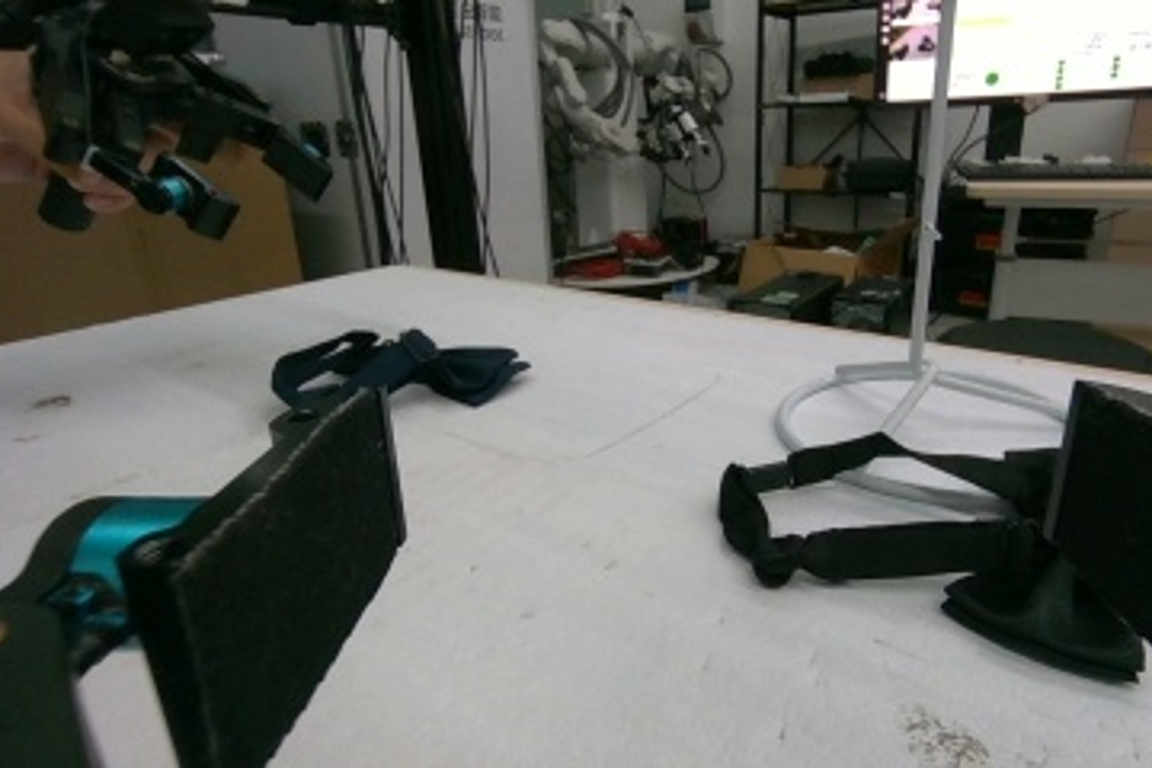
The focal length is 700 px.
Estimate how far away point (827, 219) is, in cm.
316.0
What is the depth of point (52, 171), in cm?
36.1
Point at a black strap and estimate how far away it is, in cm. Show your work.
Pixel: (468, 372)
Edges: (276, 368), (529, 368)
Size in the image = 529 - 276 = 253 px
Actual size ~ 13.1 cm
Distance = focal length * actual size / size in the image = 700 * 13.1 / 253 = 36.2 cm
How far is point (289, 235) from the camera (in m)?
1.933
